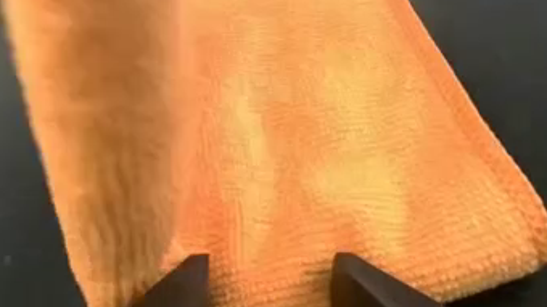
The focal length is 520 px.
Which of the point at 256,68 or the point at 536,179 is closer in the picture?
the point at 536,179

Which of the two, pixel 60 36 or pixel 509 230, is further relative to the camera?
pixel 509 230

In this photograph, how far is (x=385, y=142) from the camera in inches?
5.41

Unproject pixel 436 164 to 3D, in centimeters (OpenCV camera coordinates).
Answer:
(3.9, 0.3, 13.0)

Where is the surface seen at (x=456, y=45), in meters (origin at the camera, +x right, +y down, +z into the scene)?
(0.057, -0.033, 0.171)

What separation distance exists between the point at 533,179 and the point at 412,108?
0.03 metres

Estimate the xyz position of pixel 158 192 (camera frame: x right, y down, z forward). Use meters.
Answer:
(-0.020, 0.007, 0.089)

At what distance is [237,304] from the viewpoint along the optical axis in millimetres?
109

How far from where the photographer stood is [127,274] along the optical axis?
0.09m

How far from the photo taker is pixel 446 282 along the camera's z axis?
0.11 m

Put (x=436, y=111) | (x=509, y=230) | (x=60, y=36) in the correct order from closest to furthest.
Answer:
(x=60, y=36)
(x=509, y=230)
(x=436, y=111)

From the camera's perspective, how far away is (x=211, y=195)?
131 mm

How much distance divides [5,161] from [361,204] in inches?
4.35

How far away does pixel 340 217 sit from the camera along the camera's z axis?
0.12 metres

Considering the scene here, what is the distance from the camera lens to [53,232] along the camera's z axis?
0.447 feet

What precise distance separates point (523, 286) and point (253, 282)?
58 mm

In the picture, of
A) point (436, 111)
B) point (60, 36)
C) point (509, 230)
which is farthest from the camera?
point (436, 111)

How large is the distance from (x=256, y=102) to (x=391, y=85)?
0.04 meters

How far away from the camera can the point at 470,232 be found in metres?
0.12

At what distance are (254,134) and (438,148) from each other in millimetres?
47

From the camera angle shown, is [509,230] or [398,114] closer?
[509,230]

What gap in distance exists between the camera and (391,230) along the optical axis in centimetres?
11.8

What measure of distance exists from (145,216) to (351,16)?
11.1 cm
